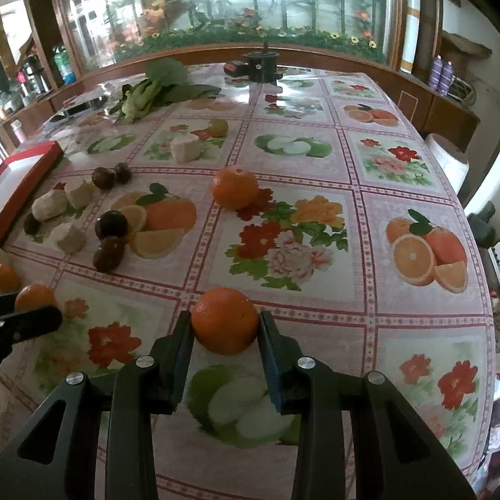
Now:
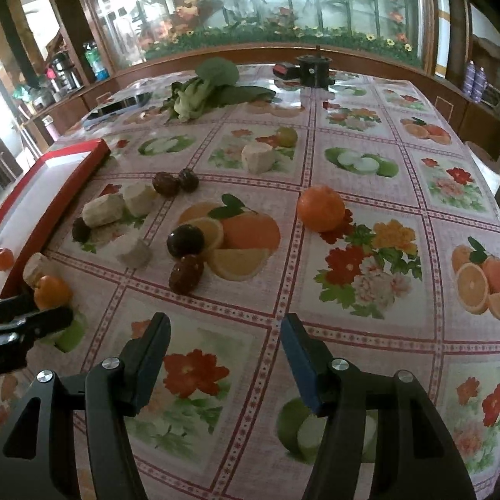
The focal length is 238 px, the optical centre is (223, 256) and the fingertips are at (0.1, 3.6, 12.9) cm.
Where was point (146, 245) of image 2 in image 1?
[82, 233]
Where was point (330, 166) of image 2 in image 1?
[256, 151]
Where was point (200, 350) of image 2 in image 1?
[118, 322]
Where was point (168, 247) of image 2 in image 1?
[95, 232]
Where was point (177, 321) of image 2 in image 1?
[100, 298]
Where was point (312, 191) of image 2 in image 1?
[223, 172]
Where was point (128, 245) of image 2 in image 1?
[62, 233]
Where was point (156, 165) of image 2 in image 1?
[100, 162]
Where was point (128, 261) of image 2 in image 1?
[64, 247]
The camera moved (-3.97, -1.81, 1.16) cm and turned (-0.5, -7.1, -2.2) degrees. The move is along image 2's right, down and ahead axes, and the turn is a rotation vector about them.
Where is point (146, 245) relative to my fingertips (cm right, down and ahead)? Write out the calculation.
In image 1: (82, 233)
Lens distortion: too large to triangulate
Depth by eye: about 17.8 cm
Right of the camera: about -6.0 cm
Down from the camera: about -0.8 cm
From the fingertips = (right, down, depth) - fingertips = (-6.0, -0.8, 17.8) - (0.1, 3.6, 12.9) = (-6.1, -4.4, 4.9) cm
Would closing now pinch that exact spot? no
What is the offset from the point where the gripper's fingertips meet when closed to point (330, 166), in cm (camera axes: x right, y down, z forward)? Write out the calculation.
In image 1: (256, 151)
Lens distortion: too large to triangulate
Depth by eye: about 20.7 cm
Right of the camera: about 10.7 cm
Down from the camera: about -9.0 cm
From the fingertips = (right, down, depth) - fingertips = (10.7, -9.0, 20.7) - (0.1, 3.6, 12.9) = (10.6, -12.6, 7.8) cm
Would closing now pinch that exact spot? no
